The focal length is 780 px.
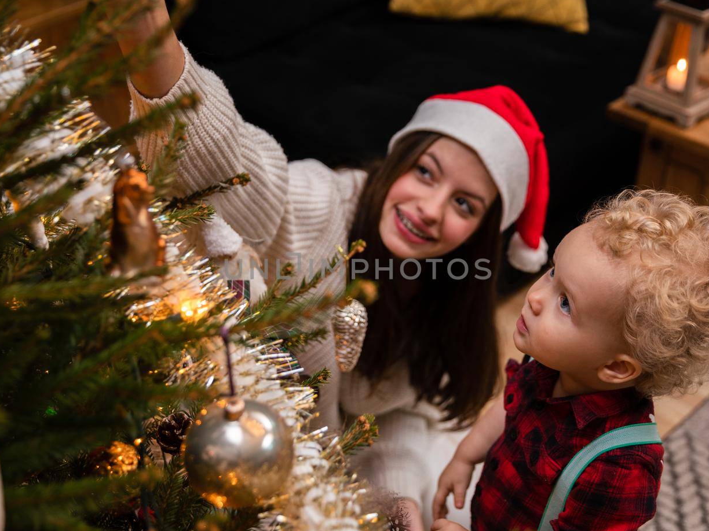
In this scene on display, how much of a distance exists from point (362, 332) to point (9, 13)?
2.07 ft

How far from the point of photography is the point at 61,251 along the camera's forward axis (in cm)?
54

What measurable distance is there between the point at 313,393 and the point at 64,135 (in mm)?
285

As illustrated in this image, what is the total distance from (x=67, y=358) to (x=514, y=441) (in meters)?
0.64

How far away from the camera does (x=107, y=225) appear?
52 centimetres

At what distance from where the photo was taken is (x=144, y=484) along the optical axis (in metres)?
0.51

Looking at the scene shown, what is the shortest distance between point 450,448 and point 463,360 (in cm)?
20

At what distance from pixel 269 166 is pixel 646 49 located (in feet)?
5.63

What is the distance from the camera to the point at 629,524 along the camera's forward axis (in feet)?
2.68

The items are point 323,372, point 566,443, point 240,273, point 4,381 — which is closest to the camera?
point 4,381

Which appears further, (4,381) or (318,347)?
(318,347)

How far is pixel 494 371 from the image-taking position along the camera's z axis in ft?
4.70

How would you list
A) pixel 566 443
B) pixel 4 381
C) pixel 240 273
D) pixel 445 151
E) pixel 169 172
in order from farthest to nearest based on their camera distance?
pixel 445 151
pixel 240 273
pixel 566 443
pixel 169 172
pixel 4 381

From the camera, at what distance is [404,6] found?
246 centimetres

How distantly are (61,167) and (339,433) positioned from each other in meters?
0.35

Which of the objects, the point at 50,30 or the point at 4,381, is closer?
the point at 4,381

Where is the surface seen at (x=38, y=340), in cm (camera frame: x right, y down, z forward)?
(-18, 4, 46)

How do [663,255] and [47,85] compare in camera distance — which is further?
[663,255]

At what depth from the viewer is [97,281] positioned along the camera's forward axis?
1.37 ft

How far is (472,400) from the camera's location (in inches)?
55.7

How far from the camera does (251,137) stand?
1057 millimetres

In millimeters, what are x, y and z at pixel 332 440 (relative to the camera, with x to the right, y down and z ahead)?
(-18, 141, 628)

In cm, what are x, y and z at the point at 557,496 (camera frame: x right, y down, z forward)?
(22, 25, 86)
